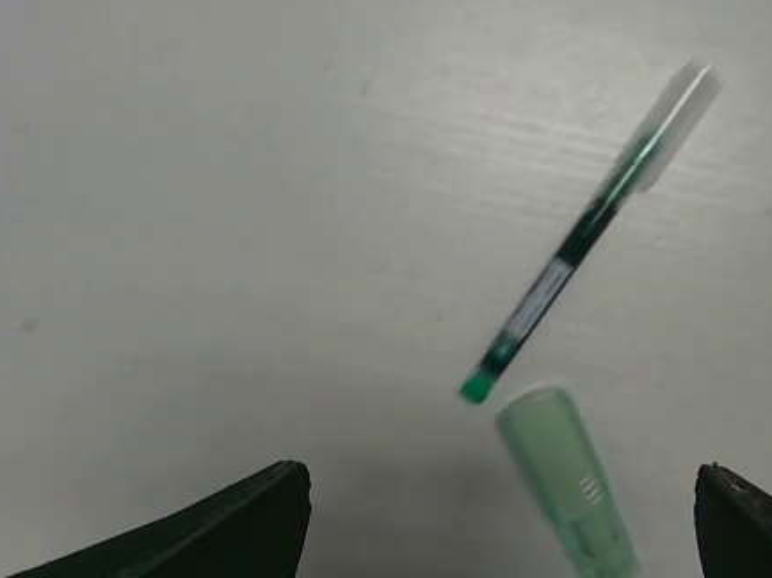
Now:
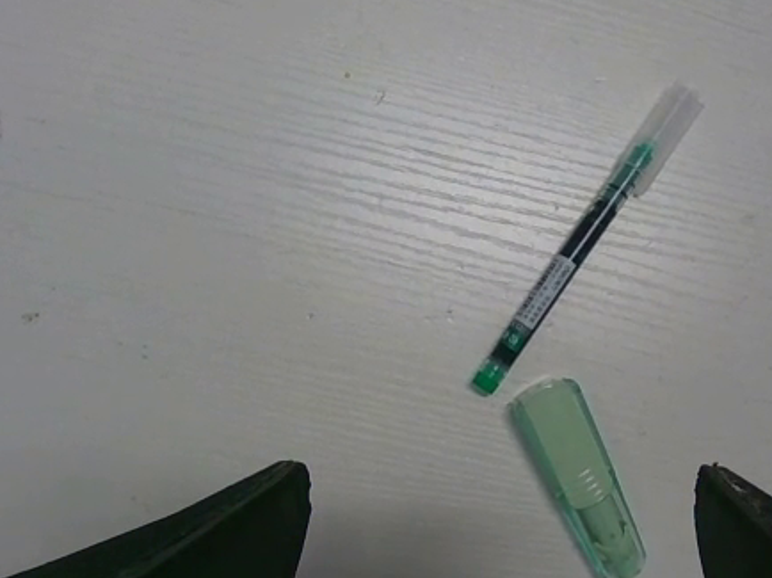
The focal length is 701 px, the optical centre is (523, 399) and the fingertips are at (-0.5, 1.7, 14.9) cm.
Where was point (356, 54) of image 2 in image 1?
[339, 44]
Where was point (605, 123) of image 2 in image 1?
[610, 110]
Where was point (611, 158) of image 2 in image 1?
[615, 149]
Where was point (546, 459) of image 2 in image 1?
[536, 471]
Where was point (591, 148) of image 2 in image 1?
[593, 139]
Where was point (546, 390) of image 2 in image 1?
[538, 400]
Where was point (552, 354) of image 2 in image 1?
[545, 362]
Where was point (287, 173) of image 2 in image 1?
[270, 177]
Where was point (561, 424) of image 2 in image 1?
[552, 435]
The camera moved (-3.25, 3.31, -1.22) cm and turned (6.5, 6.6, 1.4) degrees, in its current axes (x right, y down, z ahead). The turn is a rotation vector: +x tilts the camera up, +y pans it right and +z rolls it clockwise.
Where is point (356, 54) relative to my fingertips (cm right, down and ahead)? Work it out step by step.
Same point in image 1: (339, 44)
Lens distortion: small
Without the rotation = (339, 44) rotated by (-6.5, -6.6, -1.4) degrees = (253, 133)
Disparity in x = 253 - 356 = -103 px
Pixels from centre = 253 - 523 = -270 px
Depth = (focal length · move right - pixels from centre · move ahead) / disparity = (701 · (-3.25) - (-270) · (-1.22)) / (-103) = (-2278.25 - 329.4) / (-103) = -2607.65 / (-103) = 25.3 cm
Right of the camera ≈ -6.1 cm
Down from the camera ≈ -12.6 cm
Offset = (right, down, depth) - fingertips = (-6.1, -12.6, 25.3) - (-0.5, 1.7, 14.9) = (-5.6, -14.3, 10.4) cm
Between the fingers? no
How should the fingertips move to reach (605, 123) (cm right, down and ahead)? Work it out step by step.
Same point in image 1: (610, 110)
Lens distortion: small
Without the rotation = (610, 110) rotated by (-6.5, -6.6, -1.4) degrees = (521, 200)
Disparity in x = 521 - 605 = -84 px
Pixels from centre = 521 - 523 = -2 px
Depth = (focal length · move right - pixels from centre · move ahead) / disparity = (701 · (-3.25) - (-2) · (-1.22)) / (-84) = (-2278.25 - 2.44) / (-84) = -2280.69 / (-84) = 27.2 cm
Right of the camera = (x - centre x) · depth / focal length = (605 - 523) · 27.2 / 701 = 3.2 cm
Down from the camera = (y - centre y) · depth / focal length = (123 - 399) · 27.2 / 701 = -10.7 cm
Offset = (right, down, depth) - fingertips = (3.2, -10.7, 27.2) - (-0.5, 1.7, 14.9) = (3.7, -12.4, 12.3) cm
Between the fingers? no
